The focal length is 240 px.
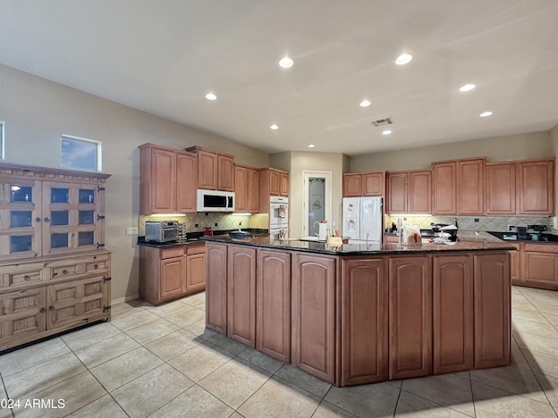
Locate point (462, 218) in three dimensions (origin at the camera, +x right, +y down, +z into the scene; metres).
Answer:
(4.11, 0.21, 5.46)

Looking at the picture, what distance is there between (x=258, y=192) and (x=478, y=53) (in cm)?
439

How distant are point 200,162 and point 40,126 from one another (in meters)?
2.12

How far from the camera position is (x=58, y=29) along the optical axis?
2158mm

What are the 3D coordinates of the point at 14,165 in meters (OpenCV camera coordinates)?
(-2.67, -0.44, 2.46)

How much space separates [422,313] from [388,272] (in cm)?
48

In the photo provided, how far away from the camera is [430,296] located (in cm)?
207

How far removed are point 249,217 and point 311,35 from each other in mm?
4427

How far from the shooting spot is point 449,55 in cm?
243

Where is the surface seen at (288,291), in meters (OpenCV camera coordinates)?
(0.08, 0.76, 2.23)

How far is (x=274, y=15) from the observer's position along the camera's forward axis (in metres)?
1.97

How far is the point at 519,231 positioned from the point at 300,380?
535 centimetres

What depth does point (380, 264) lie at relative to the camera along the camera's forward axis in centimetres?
200

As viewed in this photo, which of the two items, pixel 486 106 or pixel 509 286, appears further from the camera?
pixel 486 106

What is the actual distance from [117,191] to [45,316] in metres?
1.78

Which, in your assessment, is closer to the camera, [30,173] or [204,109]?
[30,173]

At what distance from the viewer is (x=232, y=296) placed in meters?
2.68

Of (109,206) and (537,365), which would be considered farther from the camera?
(109,206)

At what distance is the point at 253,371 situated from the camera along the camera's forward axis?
2.17m

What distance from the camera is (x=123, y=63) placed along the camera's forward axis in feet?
8.71

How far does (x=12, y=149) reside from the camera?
2.83 m

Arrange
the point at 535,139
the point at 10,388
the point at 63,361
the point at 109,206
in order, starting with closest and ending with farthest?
the point at 10,388
the point at 63,361
the point at 109,206
the point at 535,139

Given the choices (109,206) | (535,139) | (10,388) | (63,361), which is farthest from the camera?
(535,139)
